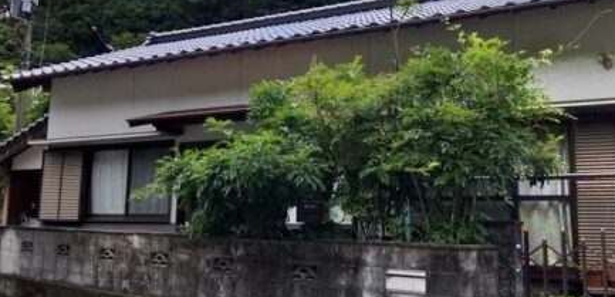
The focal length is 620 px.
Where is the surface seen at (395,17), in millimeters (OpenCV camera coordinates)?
(1346, -1988, 9359)

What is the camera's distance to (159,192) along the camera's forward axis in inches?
269

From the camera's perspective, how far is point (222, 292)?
22.6 ft

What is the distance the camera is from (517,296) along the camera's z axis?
18.4ft

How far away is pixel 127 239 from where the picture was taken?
808 cm

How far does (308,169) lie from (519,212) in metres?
3.56

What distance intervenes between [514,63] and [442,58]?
2.25 ft

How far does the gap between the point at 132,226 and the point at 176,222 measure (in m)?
1.37

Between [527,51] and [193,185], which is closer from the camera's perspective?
[193,185]

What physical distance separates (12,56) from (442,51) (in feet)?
136

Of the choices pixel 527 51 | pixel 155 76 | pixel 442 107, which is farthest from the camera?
pixel 155 76

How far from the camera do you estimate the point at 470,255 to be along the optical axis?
5.06 m

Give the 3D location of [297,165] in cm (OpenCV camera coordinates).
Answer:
(-9, 17, 612)

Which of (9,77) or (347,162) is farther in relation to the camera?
(9,77)

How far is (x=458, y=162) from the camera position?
5600 millimetres

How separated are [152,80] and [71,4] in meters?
31.6

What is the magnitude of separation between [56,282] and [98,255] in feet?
3.58

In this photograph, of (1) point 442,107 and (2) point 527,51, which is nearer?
(1) point 442,107

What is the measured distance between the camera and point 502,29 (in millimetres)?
8866

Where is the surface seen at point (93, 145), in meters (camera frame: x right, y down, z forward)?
(-4.46, -0.06, 12.99)

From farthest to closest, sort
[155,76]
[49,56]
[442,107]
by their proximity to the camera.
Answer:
1. [49,56]
2. [155,76]
3. [442,107]

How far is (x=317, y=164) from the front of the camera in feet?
20.6

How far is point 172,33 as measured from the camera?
1641 cm
